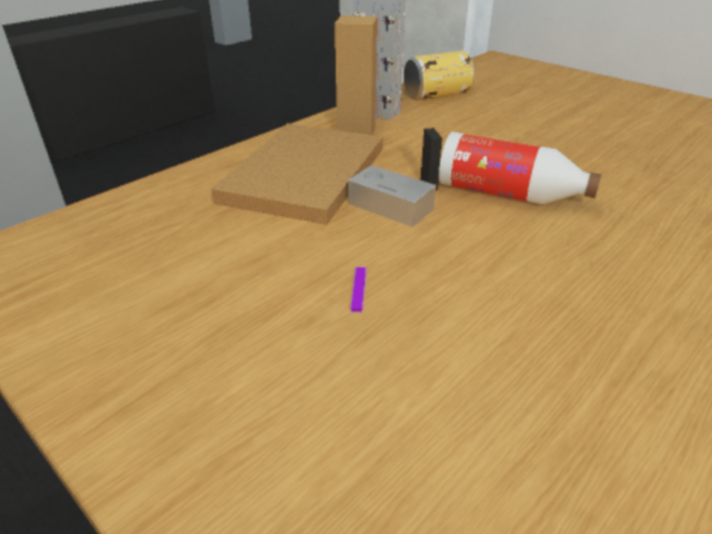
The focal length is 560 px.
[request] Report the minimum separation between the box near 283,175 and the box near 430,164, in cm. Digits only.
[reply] 7.7
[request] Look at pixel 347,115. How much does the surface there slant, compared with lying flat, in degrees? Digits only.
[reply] 90
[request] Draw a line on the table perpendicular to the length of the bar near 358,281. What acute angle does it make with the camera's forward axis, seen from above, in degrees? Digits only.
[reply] 86
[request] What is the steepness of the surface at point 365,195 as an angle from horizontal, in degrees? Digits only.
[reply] 89
